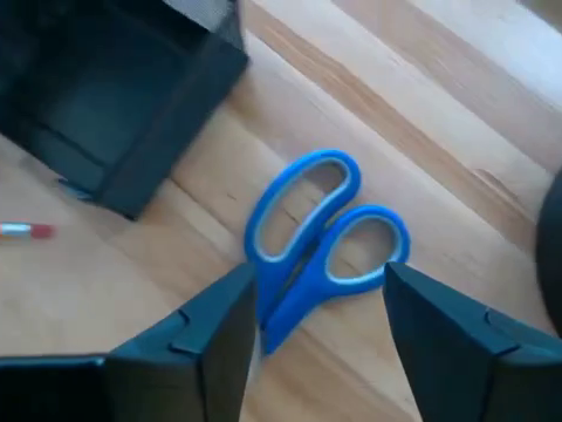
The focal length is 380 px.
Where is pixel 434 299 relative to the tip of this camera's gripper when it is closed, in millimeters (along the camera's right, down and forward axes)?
(19, 0, -30)

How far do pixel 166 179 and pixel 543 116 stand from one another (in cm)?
20.2

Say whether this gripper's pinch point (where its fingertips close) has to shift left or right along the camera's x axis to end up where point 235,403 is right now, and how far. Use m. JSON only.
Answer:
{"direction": "left", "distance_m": 0.023}

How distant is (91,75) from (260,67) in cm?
8.8

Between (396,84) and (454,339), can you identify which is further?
(396,84)

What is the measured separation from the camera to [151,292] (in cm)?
18.7

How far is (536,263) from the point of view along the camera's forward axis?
7.48 inches

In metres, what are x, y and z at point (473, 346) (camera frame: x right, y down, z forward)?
(0.033, 0.023, 0.063)

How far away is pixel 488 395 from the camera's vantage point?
60 millimetres

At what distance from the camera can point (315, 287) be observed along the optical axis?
0.599 ft

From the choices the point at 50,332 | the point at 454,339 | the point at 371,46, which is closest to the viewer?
the point at 454,339

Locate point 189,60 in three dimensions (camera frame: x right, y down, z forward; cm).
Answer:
(-4.8, -7.9, 20.1)

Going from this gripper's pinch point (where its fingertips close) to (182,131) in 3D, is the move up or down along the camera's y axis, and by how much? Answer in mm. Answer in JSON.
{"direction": "up", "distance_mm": 56}

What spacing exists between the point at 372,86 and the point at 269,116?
0.189 feet

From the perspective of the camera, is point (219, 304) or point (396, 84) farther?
point (396, 84)

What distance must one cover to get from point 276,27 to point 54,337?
0.193 meters

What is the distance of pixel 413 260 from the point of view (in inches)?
7.42

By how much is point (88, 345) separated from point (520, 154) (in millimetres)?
238

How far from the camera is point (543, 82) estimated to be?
0.665 ft

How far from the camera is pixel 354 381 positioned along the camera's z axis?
0.182m

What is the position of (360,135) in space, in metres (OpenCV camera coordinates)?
(0.041, -0.040, 0.199)

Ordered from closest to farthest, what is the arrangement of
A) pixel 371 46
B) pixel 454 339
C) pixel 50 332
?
pixel 454 339 → pixel 50 332 → pixel 371 46

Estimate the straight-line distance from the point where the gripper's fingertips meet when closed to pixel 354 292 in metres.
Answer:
0.080

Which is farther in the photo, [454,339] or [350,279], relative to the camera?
[350,279]

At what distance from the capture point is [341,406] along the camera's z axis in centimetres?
18.0

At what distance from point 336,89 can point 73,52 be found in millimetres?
140

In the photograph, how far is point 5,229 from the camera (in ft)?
0.608
